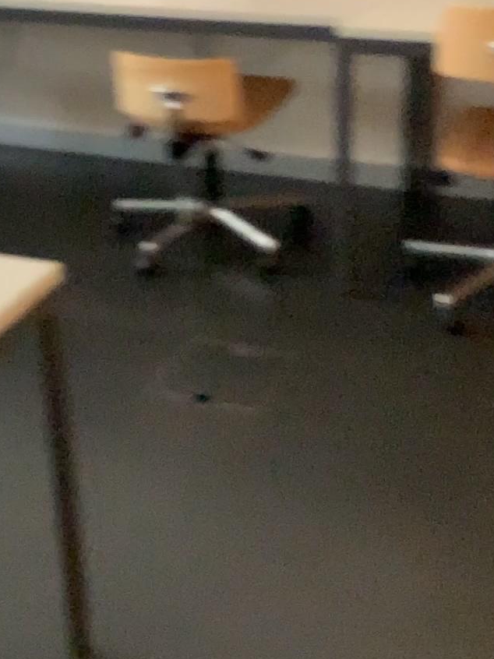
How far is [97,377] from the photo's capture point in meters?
3.02

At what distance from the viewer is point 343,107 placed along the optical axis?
157 inches

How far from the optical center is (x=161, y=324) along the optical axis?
3299 mm

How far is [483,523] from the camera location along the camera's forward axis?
251cm

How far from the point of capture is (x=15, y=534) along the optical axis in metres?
2.50

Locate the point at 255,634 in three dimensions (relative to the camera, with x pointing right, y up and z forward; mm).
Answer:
(14, -531, 2229)

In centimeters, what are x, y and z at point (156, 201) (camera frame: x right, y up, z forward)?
(-29, 40, 394)

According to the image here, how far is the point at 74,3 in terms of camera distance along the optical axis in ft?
11.1

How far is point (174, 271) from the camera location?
11.7ft

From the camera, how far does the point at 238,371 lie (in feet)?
10.1

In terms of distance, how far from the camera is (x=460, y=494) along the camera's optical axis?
2.60 m

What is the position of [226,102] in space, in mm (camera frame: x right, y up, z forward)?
(-57, 623, 3441)
